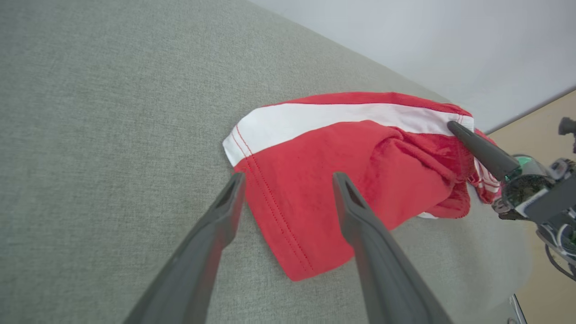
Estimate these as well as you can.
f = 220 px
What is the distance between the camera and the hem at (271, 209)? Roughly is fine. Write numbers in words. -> sixteen centimetres
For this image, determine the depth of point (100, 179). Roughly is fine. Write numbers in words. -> thirteen centimetres
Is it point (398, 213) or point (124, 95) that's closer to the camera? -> point (124, 95)
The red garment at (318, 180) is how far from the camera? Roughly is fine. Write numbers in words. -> seventeen centimetres
